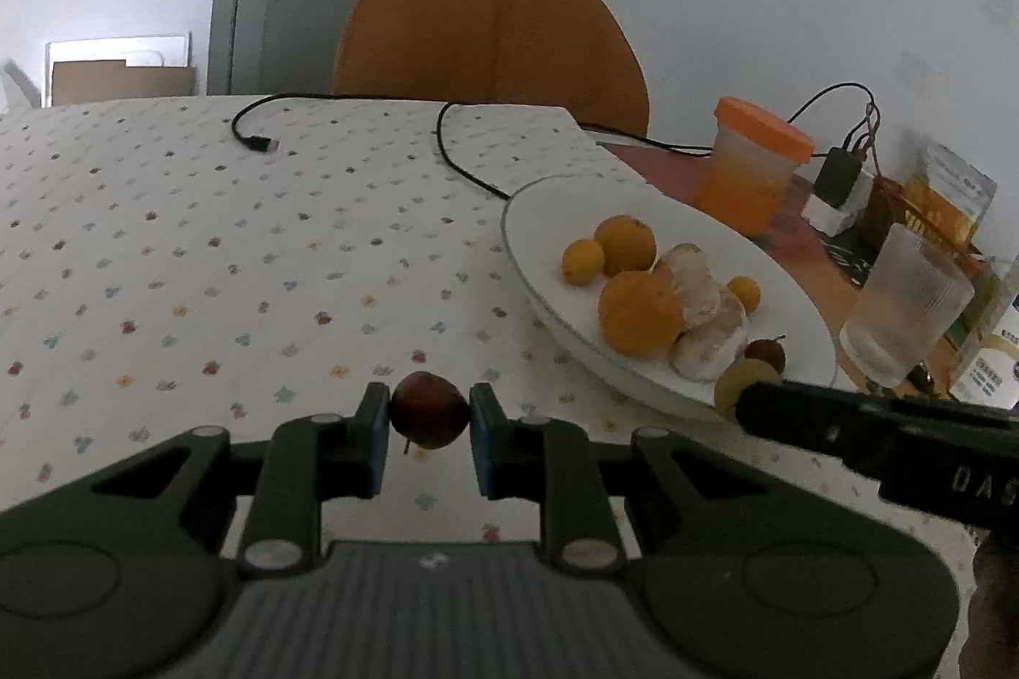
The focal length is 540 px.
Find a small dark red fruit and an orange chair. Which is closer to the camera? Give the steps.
Small dark red fruit: pixel (430, 410), depth ~ 14.4 cm
Orange chair: pixel (489, 31), depth ~ 72.9 cm
Comparison: 14.4 < 72.9
Answer: small dark red fruit
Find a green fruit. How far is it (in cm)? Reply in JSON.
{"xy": [730, 383], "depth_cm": 17.4}
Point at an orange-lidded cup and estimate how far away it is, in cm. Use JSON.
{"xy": [754, 162], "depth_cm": 41.5}
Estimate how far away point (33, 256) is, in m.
0.23
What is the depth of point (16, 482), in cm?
13.8
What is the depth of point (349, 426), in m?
0.11
